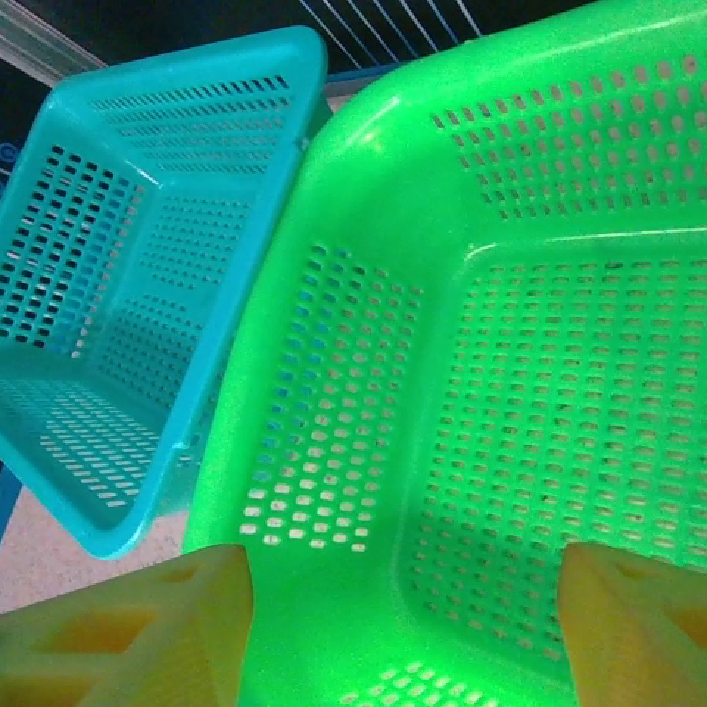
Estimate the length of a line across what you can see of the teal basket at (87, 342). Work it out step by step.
Real span ≈ 26.1 cm
Edge pixels: (38, 498), (201, 47)
Span in the image = sqrt((201 - 38)^2 + (498 - 47)^2) = 480 px
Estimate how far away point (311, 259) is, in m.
0.252
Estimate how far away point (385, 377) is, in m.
0.280
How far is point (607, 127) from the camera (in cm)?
21.0
